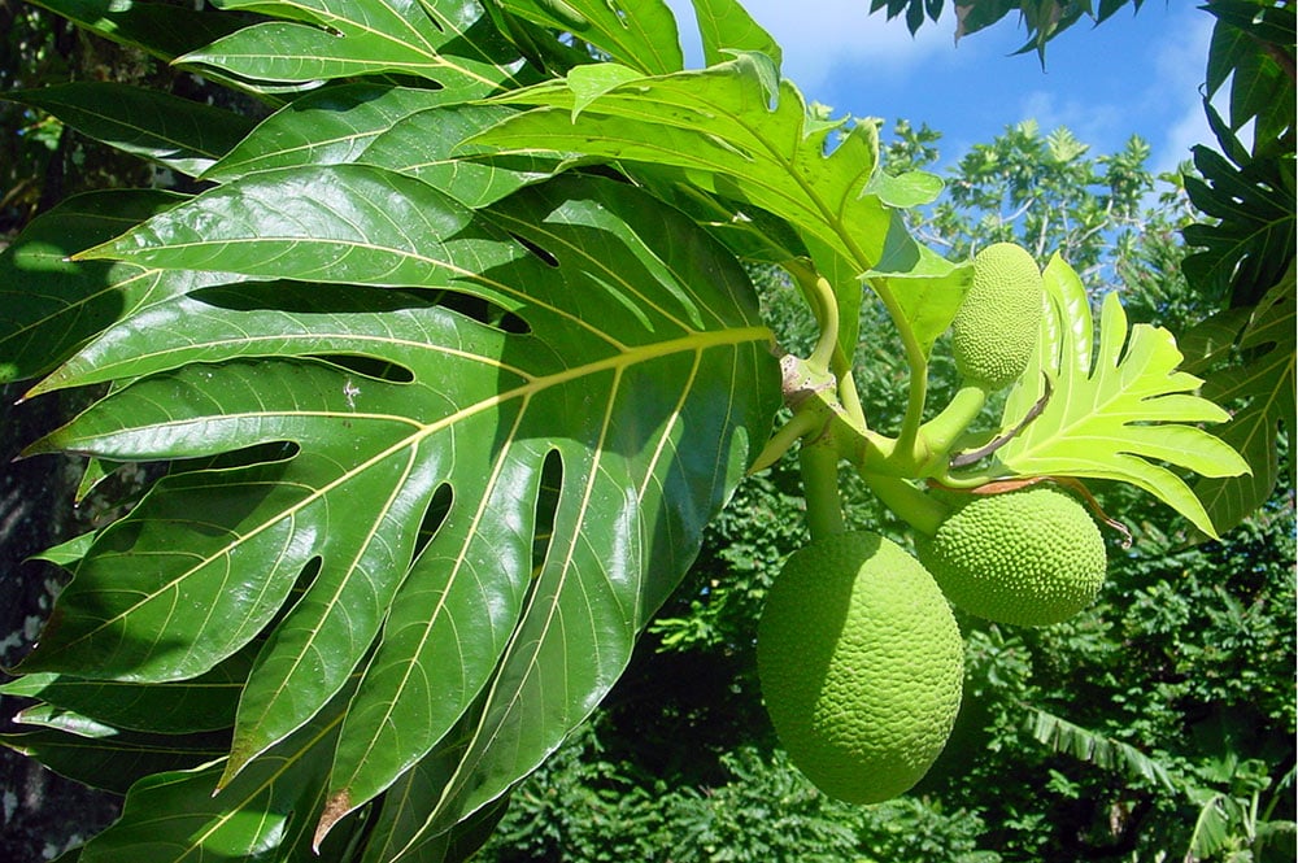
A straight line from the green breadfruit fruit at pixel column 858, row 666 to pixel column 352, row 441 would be 13.0 in long.
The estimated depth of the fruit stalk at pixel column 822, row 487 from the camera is 46.4 in.
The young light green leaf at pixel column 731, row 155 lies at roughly 37.9 in from the camera.
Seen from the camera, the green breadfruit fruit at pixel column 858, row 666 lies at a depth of 42.8 in.
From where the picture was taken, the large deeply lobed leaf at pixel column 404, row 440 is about 38.8 in away.
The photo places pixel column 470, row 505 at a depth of 39.1 in.
